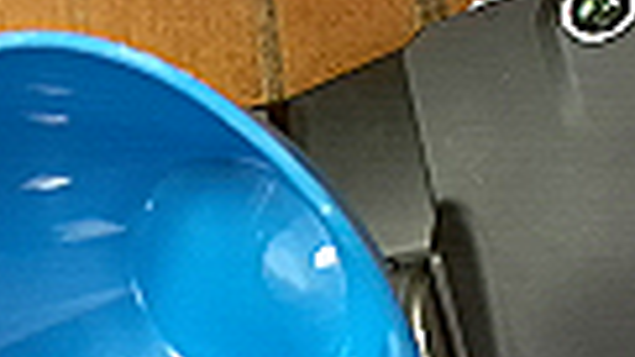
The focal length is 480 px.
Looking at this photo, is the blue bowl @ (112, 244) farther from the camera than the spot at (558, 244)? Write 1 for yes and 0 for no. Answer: 0
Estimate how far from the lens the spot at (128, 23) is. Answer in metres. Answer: 1.155 metres
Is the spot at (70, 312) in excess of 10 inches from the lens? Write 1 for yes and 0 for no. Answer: 0
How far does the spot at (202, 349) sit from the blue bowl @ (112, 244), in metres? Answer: 0.055 metres
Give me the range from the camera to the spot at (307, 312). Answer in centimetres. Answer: 17.1 centimetres
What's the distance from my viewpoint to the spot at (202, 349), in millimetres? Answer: 189 millimetres
